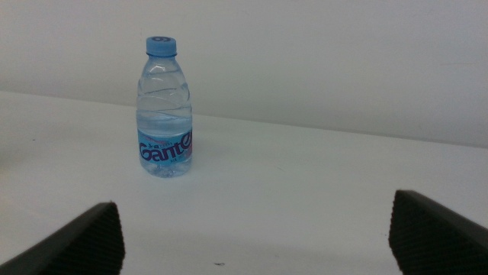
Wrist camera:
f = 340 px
How far does the bottle at (x=163, y=92) sit from the gripper fingertips? Reply in plain English.
The bottle at (x=163, y=92) is 289 mm away.
